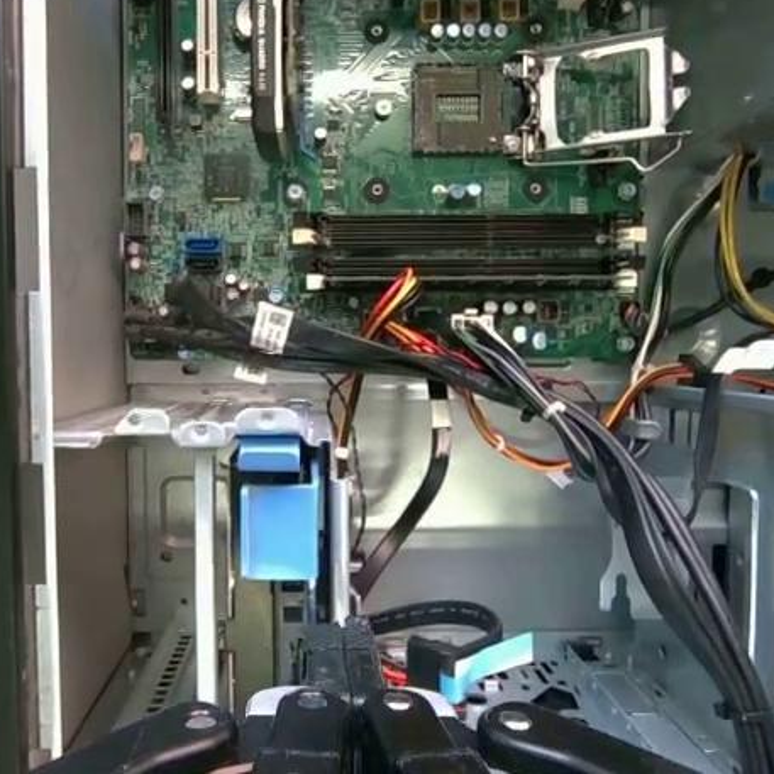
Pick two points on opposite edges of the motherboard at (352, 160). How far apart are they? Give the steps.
True span ≈ 23.1 cm
Endpoints: (126, 160), (627, 160)
Span in the image = 627 − 126 = 501 px
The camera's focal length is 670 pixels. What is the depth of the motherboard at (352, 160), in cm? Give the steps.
Depth = focal length × true span / span in the image = 670 × 23.1 / 501 = 30.9 cm
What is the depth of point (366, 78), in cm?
31.7
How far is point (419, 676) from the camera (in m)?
0.17
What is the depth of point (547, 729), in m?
0.10
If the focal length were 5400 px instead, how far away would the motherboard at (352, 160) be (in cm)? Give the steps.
Depth = focal length × true span / span in the image = 5400 × 23.1 / 501 = 249.0 cm
